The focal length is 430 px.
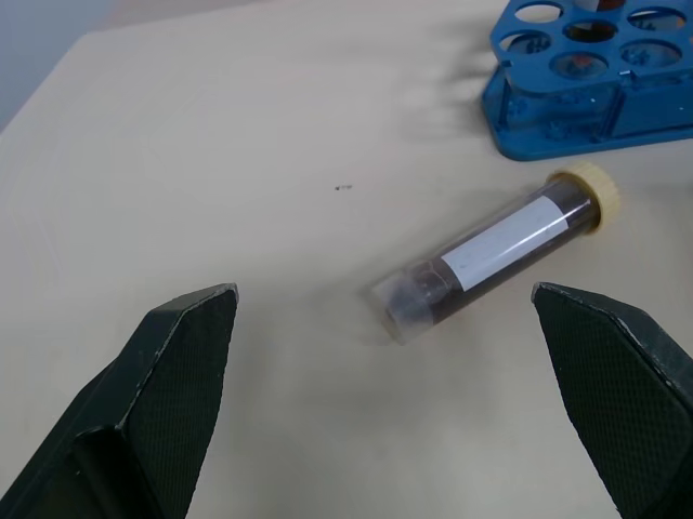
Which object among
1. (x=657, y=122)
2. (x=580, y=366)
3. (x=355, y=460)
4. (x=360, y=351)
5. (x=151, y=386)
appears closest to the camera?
(x=151, y=386)

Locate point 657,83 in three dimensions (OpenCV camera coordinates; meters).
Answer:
(0.152, -0.088, 0.210)

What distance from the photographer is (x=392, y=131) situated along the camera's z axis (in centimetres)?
26.9

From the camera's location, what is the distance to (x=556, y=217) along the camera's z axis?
0.182m

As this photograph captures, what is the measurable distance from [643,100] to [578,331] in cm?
19.4

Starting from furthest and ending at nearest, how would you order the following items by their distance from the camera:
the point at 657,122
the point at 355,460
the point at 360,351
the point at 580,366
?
the point at 657,122 → the point at 360,351 → the point at 355,460 → the point at 580,366

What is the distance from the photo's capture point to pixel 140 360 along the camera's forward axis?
6.4cm

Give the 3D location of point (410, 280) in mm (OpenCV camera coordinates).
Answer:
(26, 8, 180)

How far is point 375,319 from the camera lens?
7.26 inches

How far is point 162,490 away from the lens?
6.4cm

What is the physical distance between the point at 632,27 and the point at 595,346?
0.239m

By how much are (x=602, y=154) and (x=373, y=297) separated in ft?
0.497

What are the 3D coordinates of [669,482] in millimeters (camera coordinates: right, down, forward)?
(45, 31, 60)

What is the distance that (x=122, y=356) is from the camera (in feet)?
0.217

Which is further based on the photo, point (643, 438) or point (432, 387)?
point (432, 387)

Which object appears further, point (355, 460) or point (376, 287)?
point (376, 287)

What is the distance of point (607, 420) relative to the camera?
2.92 inches

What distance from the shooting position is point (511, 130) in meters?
0.249

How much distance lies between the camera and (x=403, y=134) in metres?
0.265

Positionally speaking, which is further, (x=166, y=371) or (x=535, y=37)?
(x=535, y=37)

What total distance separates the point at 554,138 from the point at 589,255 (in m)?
0.085

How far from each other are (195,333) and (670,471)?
0.077 meters

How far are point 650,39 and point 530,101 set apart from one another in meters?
0.063
